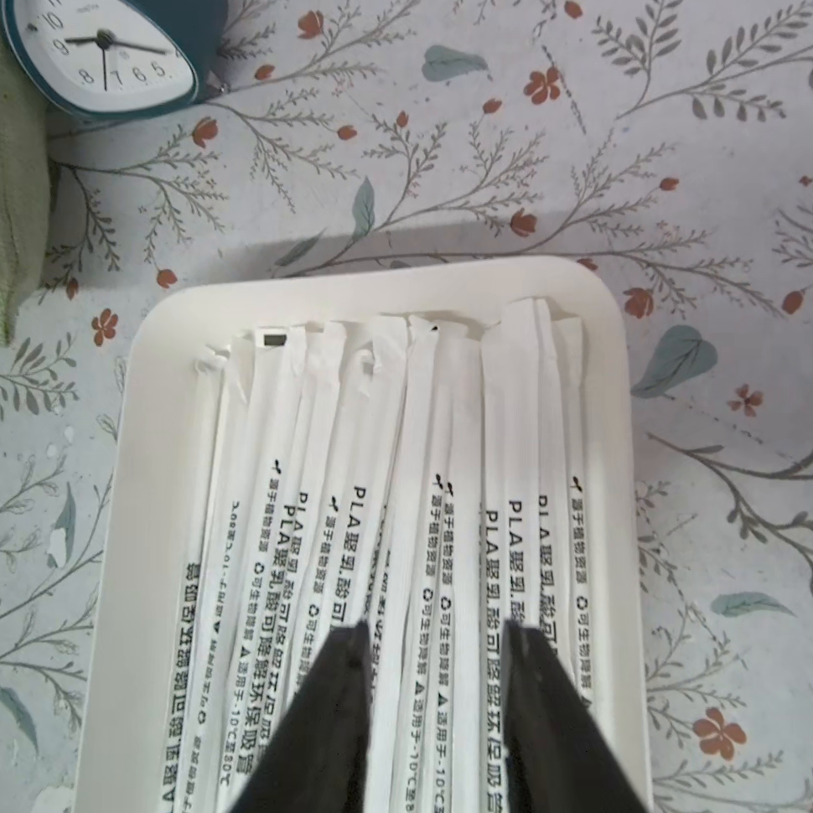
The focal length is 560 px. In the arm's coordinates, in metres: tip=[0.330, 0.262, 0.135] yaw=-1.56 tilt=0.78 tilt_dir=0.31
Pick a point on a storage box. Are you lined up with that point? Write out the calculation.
Storage box: at (383, 287)
Where the gripper would land if it went straight down: (523, 588)
Gap right in the image: about -0.047 m
Gap up in the image: about 0.100 m
Image right, in the arm's axes = (cos(yaw), sin(yaw)) = (cos(-1.56), sin(-1.56)) = (0.011, -1.000)
Image up, in the arm's axes = (-sin(yaw), cos(yaw)) = (1.000, 0.011)
Move = gap right * image right + gap up * image up = -0.047 * (0.011, -1.000) + 0.100 * (1.000, 0.011) = (0.099, 0.048) m
New position = tip + move = (0.330, 0.262) + (0.099, 0.048) = (0.429, 0.310) m
Distance to move = sqrt(0.099^2 + 0.048^2) = 0.110 m
Lined up (within 0.02 m)? 0.110 >= 0.02, so no
